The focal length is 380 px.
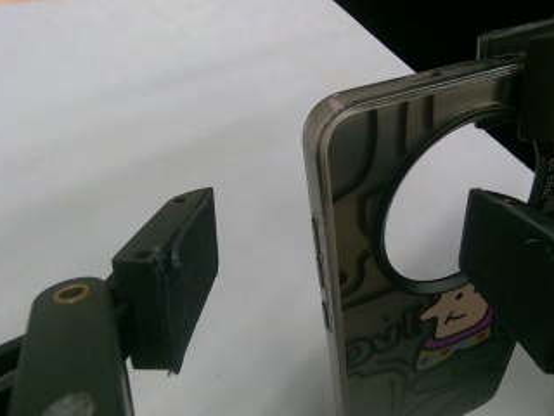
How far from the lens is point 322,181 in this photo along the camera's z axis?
75mm

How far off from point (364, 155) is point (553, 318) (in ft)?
0.16

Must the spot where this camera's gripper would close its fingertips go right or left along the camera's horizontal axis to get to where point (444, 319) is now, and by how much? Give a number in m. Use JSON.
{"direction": "right", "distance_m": 0.039}

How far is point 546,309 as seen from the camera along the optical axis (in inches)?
2.71

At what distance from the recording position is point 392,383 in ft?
0.38

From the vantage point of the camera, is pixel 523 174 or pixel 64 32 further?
pixel 523 174

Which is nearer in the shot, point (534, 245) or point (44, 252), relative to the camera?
point (534, 245)

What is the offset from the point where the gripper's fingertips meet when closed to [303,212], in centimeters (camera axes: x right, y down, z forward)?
(0.2, 0.1, 15.5)

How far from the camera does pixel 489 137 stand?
42.4 cm

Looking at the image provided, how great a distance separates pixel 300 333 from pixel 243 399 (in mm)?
47

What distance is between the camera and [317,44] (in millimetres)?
405

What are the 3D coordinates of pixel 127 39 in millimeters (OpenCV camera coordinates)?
(-117, -133, 303)

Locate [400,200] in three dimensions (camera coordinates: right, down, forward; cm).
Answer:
(10.4, -0.7, 30.9)

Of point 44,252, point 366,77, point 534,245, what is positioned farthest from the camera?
point 366,77

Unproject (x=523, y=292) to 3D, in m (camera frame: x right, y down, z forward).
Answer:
(0.052, 0.018, 0.075)

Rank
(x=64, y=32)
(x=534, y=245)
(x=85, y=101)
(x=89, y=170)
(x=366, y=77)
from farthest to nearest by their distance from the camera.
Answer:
1. (x=366, y=77)
2. (x=64, y=32)
3. (x=85, y=101)
4. (x=89, y=170)
5. (x=534, y=245)

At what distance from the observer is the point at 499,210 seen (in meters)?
0.08

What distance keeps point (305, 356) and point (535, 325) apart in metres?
0.15

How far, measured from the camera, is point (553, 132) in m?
0.08

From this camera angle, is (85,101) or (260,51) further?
(260,51)

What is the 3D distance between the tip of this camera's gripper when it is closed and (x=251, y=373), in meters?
0.12

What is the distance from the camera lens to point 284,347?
0.21 m

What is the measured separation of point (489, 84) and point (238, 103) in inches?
9.93

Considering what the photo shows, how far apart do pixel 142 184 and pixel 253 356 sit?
0.12 m

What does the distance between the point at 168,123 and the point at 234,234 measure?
9.6 cm

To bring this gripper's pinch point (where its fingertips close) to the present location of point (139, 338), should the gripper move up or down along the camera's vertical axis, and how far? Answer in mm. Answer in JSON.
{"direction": "down", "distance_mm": 23}

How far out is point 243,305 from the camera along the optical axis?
0.698ft
